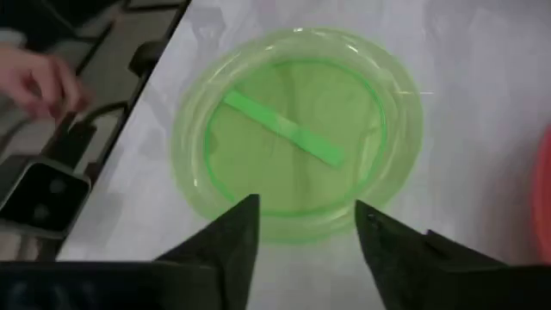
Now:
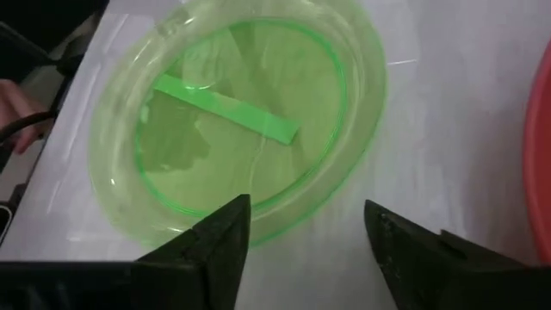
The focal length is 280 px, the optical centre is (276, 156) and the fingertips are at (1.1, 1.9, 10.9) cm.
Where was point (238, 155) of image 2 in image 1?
[293, 169]
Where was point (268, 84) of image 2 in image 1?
[322, 115]
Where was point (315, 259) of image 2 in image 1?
[343, 266]
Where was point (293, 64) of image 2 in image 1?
[344, 102]
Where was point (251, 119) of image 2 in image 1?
[306, 142]
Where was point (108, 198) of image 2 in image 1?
[189, 191]
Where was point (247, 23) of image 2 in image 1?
[309, 60]
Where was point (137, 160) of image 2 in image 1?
[206, 161]
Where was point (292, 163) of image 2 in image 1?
[337, 183]
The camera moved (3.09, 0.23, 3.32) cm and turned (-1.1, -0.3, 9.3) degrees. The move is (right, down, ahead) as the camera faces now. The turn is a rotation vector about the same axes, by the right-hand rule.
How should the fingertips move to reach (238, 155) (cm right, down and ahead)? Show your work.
Same point in image 1: (293, 169)
Lens distortion: small
Corrected for the turn = (293, 169) rotated by (1.1, 0.3, -9.3) degrees = (296, 161)
Shift in x = 296 − 238 = 58 px
Pixels from centre = 296 − 276 = 20 px
Depth = (focal length × move right − pixels from centre × move ahead) ÷ shift = (280 × 3.09 − 20 × 3.32) ÷ 58 = (865.2 − 66.4) ÷ 58 = 798.8 ÷ 58 = 13.8 cm
Right of the camera = (x − centre x) × depth ÷ focal length = (238 − 276) × 13.8 ÷ 280 = -1.9 cm
Down from the camera = (y − centre y) × depth ÷ focal length = (155 − 156) × 13.8 ÷ 280 = 0.0 cm
Offset = (right, down, depth) − fingertips = (-1.9, 0.0, 13.8) − (1.1, 1.9, 10.9) = (-3.0, -1.9, 2.9) cm
Between the fingers? no
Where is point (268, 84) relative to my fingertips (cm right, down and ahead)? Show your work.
Same point in image 1: (322, 115)
Lens distortion: small
Corrected for the turn = (322, 115) rotated by (1.1, 0.3, -9.3) degrees = (316, 102)
Shift in x = 316 − 268 = 48 px
Pixels from centre = 316 − 276 = 40 px
Depth = (focal length × move right − pixels from centre × move ahead) ÷ shift = (280 × 3.09 − 40 × 3.32) ÷ 48 = (865.2 − 132.8) ÷ 48 = 732.4 ÷ 48 = 15.3 cm
Right of the camera = (x − centre x) × depth ÷ focal length = (268 − 276) × 15.3 ÷ 280 = -0.4 cm
Down from the camera = (y − centre y) × depth ÷ focal length = (84 − 156) × 15.3 ÷ 280 = -3.9 cm
Offset = (right, down, depth) − fingertips = (-0.4, -3.9, 15.3) − (1.1, 1.9, 10.9) = (-1.5, -5.8, 4.4) cm
Between the fingers? no
